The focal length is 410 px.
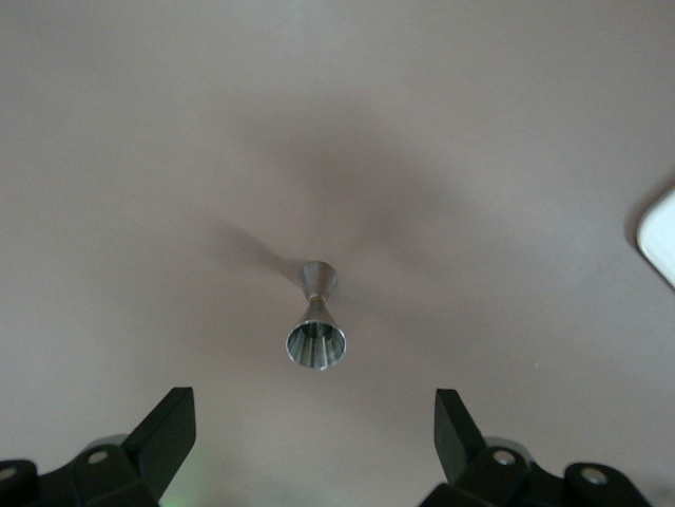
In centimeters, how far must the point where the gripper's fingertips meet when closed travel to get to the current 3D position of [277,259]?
26.4

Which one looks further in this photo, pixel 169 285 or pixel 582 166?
pixel 169 285

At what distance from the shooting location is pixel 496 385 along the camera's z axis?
49.5 cm

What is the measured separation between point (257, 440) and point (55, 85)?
1.440ft

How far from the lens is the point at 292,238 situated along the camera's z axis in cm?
40.7

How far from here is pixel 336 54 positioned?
1.119 feet

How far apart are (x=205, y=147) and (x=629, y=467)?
684 millimetres

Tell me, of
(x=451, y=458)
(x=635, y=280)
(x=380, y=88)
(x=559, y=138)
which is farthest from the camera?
(x=635, y=280)

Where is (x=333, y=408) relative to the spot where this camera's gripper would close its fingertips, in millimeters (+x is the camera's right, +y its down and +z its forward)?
(2, 122, 336)

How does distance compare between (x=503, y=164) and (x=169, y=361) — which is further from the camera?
(x=169, y=361)

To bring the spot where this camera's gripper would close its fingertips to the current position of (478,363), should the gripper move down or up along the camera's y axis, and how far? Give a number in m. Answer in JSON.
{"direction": "down", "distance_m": 0.062}

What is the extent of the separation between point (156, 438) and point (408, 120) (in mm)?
323

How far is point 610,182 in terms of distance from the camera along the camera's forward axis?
39.6 cm

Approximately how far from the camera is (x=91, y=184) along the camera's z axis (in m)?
0.377

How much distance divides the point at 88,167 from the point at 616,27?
47.7 centimetres

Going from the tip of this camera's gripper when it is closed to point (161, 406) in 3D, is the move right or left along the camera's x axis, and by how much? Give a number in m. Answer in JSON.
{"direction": "left", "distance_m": 0.048}

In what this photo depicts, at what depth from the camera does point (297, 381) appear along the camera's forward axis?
18.95 inches

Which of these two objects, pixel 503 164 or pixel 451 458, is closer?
pixel 451 458

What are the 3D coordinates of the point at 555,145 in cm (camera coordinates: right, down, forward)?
(20.0, -10.5, 37.9)

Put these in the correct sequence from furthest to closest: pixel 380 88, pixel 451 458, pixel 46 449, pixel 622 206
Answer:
pixel 46 449 > pixel 622 206 > pixel 380 88 > pixel 451 458

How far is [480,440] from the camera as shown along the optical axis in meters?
0.116

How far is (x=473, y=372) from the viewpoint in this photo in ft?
1.595

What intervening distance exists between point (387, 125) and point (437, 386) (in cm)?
31.0

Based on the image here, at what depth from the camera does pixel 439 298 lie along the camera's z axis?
44.2 cm

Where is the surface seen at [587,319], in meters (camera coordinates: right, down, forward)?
(0.281, 0.070, 0.461)

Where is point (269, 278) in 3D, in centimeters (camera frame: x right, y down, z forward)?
(-7.4, 2.1, 42.4)
